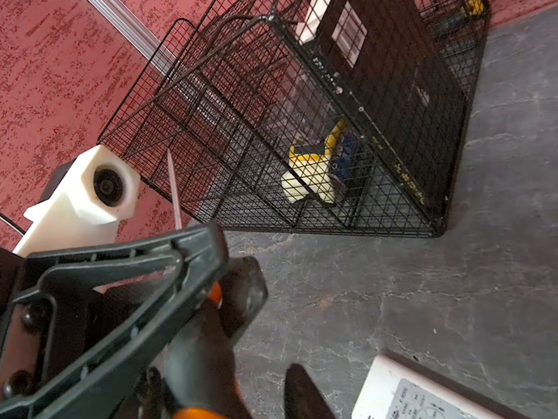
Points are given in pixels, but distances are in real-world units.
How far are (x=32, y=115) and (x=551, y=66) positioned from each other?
729 mm

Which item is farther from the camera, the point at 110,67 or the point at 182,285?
the point at 110,67

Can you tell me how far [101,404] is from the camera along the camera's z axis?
82 mm

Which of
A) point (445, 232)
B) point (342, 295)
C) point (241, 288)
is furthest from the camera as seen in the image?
point (342, 295)

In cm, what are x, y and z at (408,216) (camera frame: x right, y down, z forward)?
(12.6, 0.6, 37.1)

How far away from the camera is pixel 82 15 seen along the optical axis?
603mm

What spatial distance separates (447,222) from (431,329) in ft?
0.31

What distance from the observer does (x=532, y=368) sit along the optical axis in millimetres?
257

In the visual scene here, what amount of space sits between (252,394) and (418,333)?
7.14 inches

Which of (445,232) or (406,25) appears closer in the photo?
(406,25)

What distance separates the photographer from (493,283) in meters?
0.30

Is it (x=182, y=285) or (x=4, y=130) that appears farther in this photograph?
(x=4, y=130)

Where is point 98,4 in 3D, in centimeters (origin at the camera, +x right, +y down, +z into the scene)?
(-37.3, -39.7, 61.5)

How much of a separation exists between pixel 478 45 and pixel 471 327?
0.32 metres

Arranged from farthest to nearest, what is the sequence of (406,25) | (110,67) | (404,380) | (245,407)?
(110,67), (406,25), (404,380), (245,407)

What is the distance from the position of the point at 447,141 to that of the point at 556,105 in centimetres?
8.6

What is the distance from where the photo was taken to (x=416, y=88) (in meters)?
0.32

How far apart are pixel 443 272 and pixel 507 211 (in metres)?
0.07

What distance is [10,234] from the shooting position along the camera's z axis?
20.06 inches

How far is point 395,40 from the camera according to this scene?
11.80 inches

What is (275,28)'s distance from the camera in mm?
203

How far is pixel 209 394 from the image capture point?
7.8 cm

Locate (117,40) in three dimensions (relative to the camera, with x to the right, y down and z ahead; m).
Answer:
(-0.349, -0.342, 0.653)
